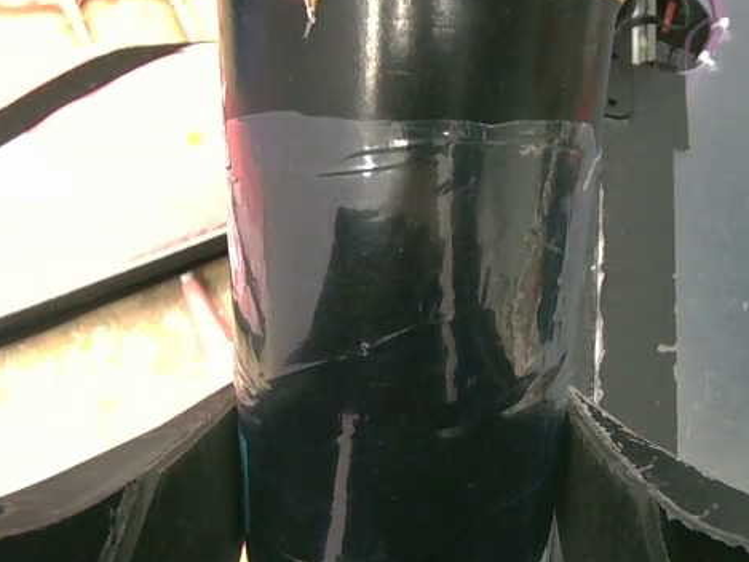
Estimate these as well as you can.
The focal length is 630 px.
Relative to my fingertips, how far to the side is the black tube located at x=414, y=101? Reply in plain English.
Compared with the fingertips, the black tube located at x=414, y=101 sits off to the side by 0.005 m to the right.
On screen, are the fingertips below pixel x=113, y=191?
Yes.
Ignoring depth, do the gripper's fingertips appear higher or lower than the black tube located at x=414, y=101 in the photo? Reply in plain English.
The gripper's fingertips are lower in the photo.
